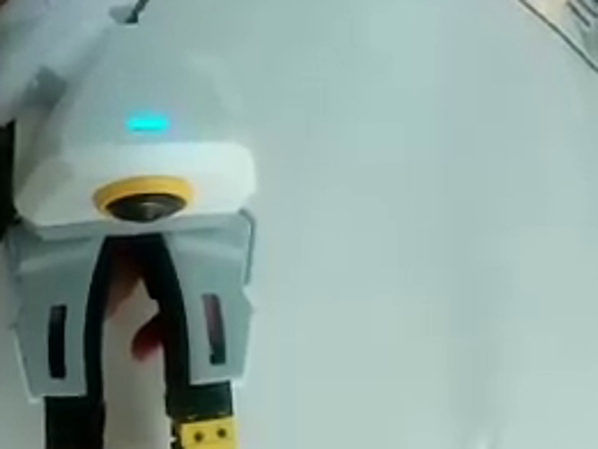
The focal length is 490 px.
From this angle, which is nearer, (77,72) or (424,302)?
(77,72)

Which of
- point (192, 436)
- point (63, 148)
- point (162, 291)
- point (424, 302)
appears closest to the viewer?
point (63, 148)

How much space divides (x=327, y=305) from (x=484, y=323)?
12.1 centimetres

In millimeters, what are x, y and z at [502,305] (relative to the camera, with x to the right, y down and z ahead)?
(147, 50, 325)

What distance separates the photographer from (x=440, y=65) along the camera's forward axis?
1.242 ft

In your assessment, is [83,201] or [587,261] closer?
[83,201]

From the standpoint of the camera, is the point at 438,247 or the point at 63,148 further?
the point at 438,247

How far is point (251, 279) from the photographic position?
0.258m

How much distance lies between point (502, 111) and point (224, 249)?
0.317 m

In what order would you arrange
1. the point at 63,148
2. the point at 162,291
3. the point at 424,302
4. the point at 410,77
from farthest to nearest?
the point at 410,77 > the point at 424,302 > the point at 162,291 > the point at 63,148

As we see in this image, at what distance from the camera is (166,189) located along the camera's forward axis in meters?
0.124

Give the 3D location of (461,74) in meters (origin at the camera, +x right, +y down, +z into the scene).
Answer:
(0.141, -0.128, 0.386)

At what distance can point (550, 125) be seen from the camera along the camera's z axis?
424 millimetres

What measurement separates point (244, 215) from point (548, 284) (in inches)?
11.06

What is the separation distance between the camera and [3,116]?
4.67 inches

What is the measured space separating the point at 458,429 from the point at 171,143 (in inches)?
10.20

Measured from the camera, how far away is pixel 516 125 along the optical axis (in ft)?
1.300

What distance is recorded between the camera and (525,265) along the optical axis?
0.347 metres

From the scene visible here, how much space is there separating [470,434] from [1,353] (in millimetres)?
282

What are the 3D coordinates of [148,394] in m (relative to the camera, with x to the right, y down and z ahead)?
(-0.072, 0.082, 0.218)

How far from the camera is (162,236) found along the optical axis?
17.4 cm

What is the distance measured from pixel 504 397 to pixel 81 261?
28.4 centimetres

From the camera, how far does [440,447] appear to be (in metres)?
0.273
